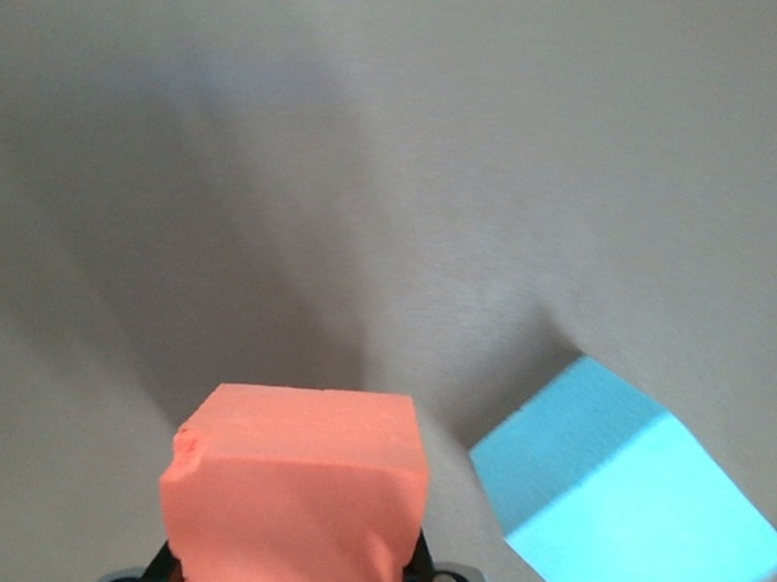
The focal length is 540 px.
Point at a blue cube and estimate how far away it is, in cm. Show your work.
Position in the image: (624, 521)
Endpoints: (546, 579), (699, 445)
Size in the image = √((699 − 546)² + (579 − 445)²) = 203 px
Real size ≈ 5.7 cm
Distance from the camera = focal length × real size / size in the image = 540 × 5.7 / 203 = 15.2 cm
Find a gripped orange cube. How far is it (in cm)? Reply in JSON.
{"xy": [298, 521], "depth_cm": 11.9}
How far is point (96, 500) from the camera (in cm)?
22.4
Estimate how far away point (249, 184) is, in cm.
19.2
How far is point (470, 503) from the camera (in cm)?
21.8
